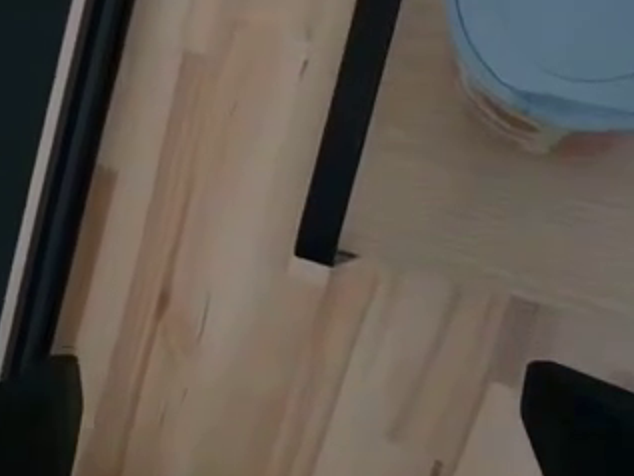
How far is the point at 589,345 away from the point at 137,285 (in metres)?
0.25

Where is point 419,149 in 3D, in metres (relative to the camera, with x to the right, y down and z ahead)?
(0.030, -0.026, 0.200)

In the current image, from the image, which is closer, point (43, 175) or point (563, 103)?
point (563, 103)

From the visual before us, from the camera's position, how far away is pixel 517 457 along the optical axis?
0.34m

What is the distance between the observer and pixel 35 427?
0.267 ft

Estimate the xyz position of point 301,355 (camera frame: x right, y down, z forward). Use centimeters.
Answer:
(-1.0, 6.6, 36.1)

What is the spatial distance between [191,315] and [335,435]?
0.11 meters

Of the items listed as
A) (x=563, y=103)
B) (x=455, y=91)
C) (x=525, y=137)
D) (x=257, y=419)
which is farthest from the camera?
(x=257, y=419)

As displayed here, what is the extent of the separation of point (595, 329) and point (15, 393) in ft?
1.00

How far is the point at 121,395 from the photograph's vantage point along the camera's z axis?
0.39m

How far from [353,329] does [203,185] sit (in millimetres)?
118

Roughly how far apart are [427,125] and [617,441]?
0.422ft

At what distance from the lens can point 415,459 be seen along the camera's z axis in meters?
0.35

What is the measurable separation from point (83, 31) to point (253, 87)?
0.10 metres

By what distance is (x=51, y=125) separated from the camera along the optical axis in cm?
37.8

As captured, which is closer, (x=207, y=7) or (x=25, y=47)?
(x=207, y=7)

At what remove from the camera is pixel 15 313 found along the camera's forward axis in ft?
1.25

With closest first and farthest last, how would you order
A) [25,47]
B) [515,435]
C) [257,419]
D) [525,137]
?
1. [525,137]
2. [515,435]
3. [257,419]
4. [25,47]

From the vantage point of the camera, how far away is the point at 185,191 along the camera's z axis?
0.37 m

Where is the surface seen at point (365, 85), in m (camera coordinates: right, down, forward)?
(0.012, -0.039, 0.169)

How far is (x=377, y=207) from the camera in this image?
0.20m

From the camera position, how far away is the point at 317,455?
360 millimetres
